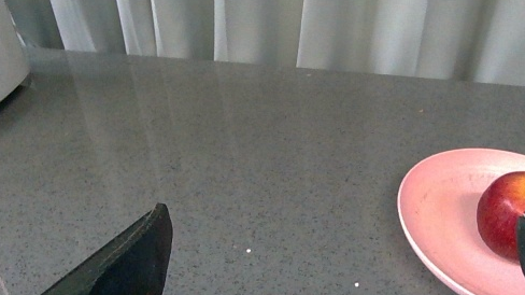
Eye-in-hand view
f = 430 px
camera depth of the apple: 14.6in
lateral move to align with the plate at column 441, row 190: Right: 5.8in
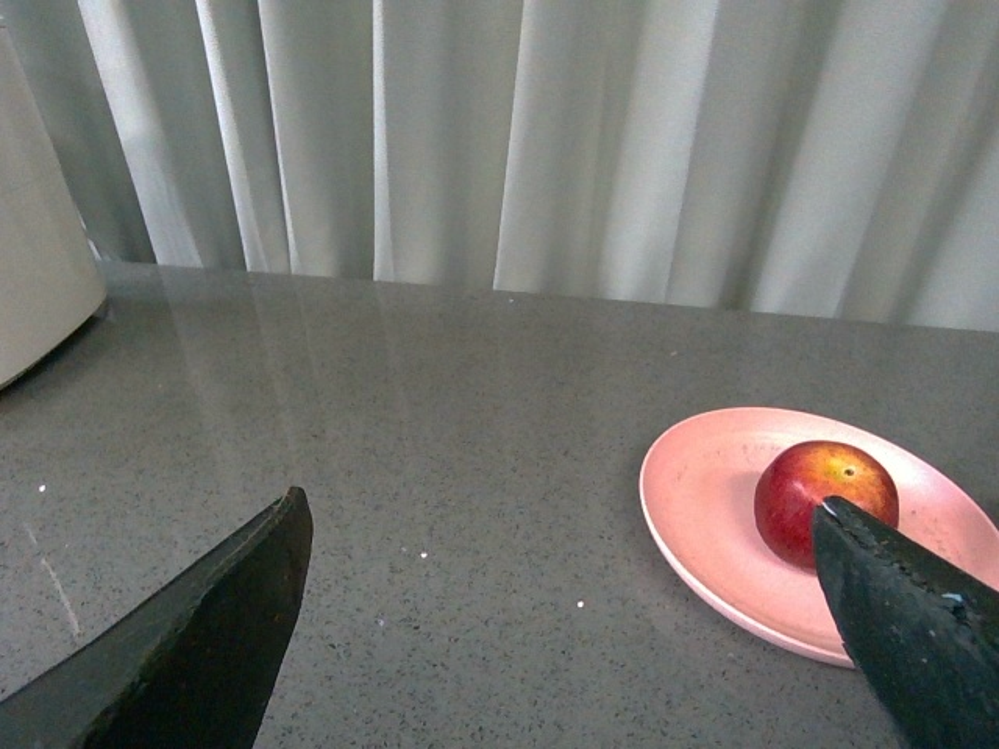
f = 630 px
camera depth of the plate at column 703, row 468: 18.6in
lateral move to align with the plate: Right: 5.8in
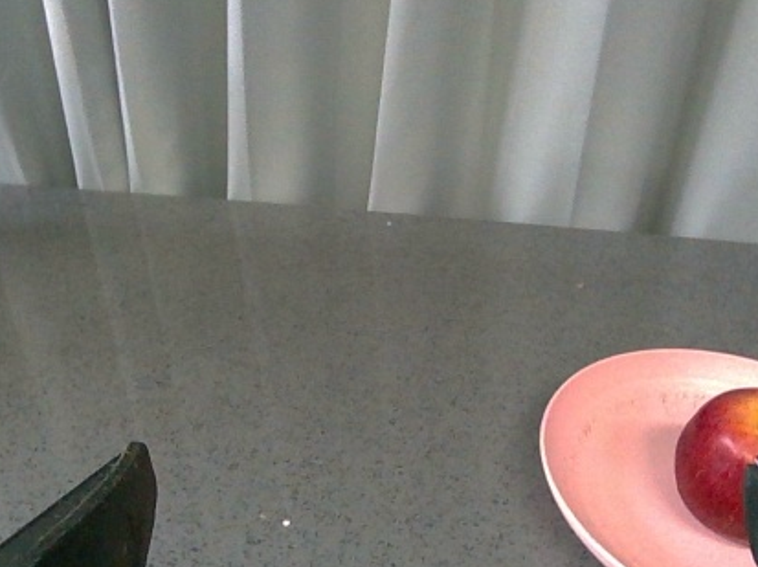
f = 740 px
camera depth of the plate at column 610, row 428: 18.4in
lateral move to align with the plate: Right: 5.6in
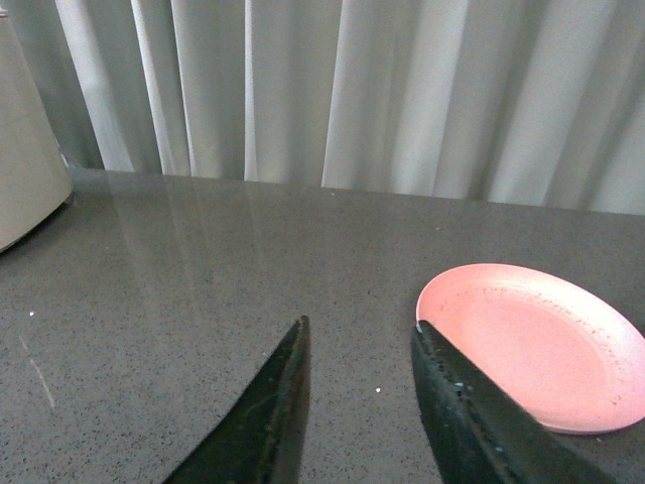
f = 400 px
camera depth of the plate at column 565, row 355: 16.0in
lateral move to align with the plate: Right: 9.4in
